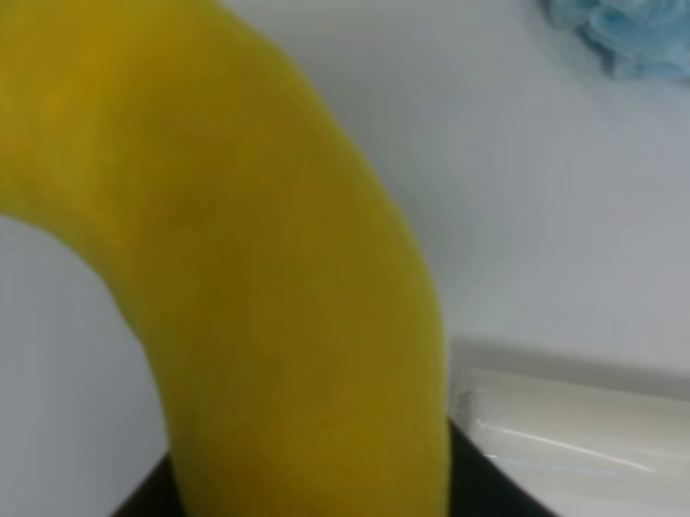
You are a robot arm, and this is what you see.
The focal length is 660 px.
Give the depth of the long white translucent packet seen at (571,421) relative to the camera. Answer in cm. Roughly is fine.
29
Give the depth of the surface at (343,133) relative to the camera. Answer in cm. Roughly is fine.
33
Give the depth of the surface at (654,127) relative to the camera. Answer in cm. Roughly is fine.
36
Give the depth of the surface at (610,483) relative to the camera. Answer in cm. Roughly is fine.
30
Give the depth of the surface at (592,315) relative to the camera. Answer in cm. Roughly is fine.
33
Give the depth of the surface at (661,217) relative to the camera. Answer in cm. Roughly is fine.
35
